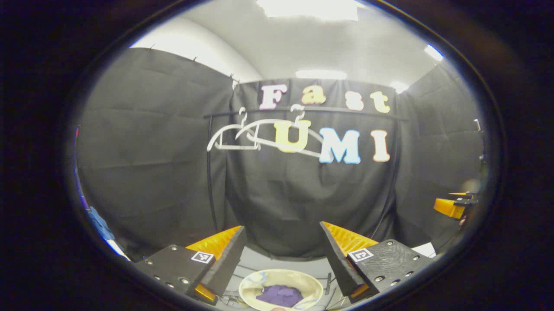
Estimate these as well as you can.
Checking: how far is the spot at pixel <217, 197> from my camera right now in millimeters? Roughly is fine. Spell it out.
=> one thousand one hundred thirty-one millimetres
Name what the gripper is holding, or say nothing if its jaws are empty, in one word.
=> Nothing
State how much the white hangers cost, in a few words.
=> Can't tell from the photo
Can you tell me which is farther away, the spot located at <346, 111> or the spot at pixel <314, 210>?
=> the spot at pixel <314, 210>
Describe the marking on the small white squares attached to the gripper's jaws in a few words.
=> Black-and-white square marker pattern
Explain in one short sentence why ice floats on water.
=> Ice floats because it is less dense than liquid water.
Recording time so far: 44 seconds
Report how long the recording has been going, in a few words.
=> 44 seconds
